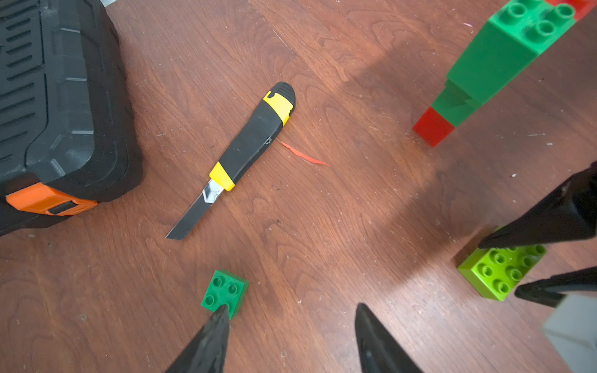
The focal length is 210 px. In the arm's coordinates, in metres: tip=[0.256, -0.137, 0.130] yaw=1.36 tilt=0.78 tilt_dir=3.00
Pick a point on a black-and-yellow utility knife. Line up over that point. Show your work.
Black-and-yellow utility knife: at (252, 142)
Going straight down, the gripper lands at: (302, 284)
Error right in the picture: about -0.055 m
Error up in the picture: about 0.142 m
Picture right, in the arm's axes = (cos(yaw), sin(yaw)) = (cos(1.36), sin(1.36)) = (0.209, 0.978)
Picture up, in the arm's axes = (-sin(yaw), cos(yaw)) = (-0.978, 0.209)
Move = error right * picture right + error up * picture up = -0.055 * (0.209, 0.978) + 0.142 * (-0.978, 0.209) = (-0.150, -0.024) m
Target = tip + move = (0.256, -0.137) + (-0.150, -0.024) = (0.106, -0.161) m
Length of the move = sqrt((-0.150)^2 + (-0.024)^2) = 0.152 m
Lined up already (within 0.02 m)? 0.152 >= 0.02, so no
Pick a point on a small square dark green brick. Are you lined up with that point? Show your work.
Small square dark green brick: at (224, 293)
Going straight down, the gripper lands at: (302, 284)
Error right in the picture: about -0.070 m
Error up in the picture: about -0.006 m
Picture right, in the arm's axes = (cos(yaw), sin(yaw)) = (cos(1.36), sin(1.36)) = (0.209, 0.978)
Picture up, in the arm's axes = (-sin(yaw), cos(yaw)) = (-0.978, 0.209)
Move = error right * picture right + error up * picture up = -0.070 * (0.209, 0.978) + (-0.006) * (-0.978, 0.209) = (-0.009, -0.070) m
Target = tip + move = (0.256, -0.137) + (-0.009, -0.070) = (0.247, -0.207) m
Length of the move = sqrt((-0.009)^2 + (-0.070)^2) = 0.071 m
Lined up (within 0.02 m)? 0.071 >= 0.02, so no
